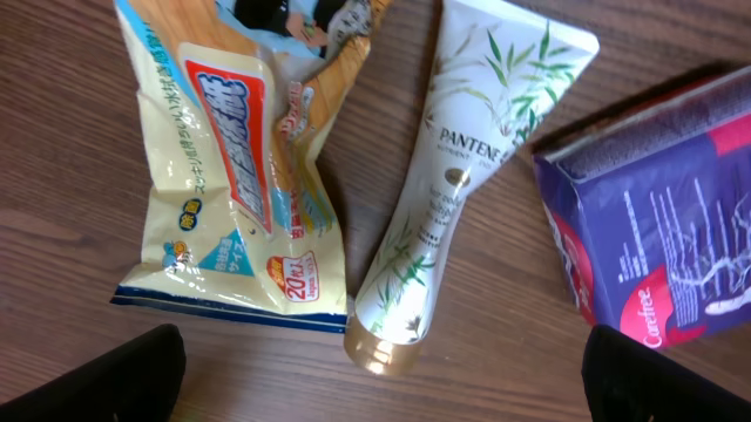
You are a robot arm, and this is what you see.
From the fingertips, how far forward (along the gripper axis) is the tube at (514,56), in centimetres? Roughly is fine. 12
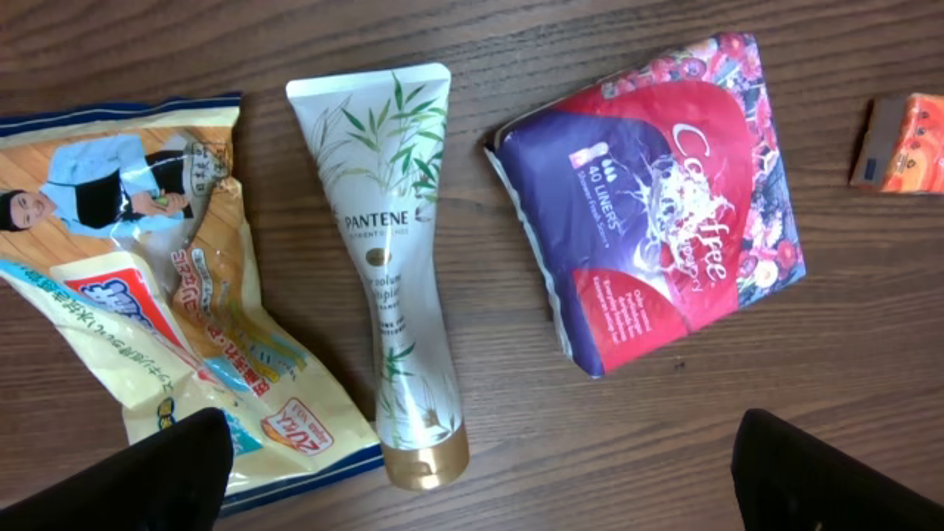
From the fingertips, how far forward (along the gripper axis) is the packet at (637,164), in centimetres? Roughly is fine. 13
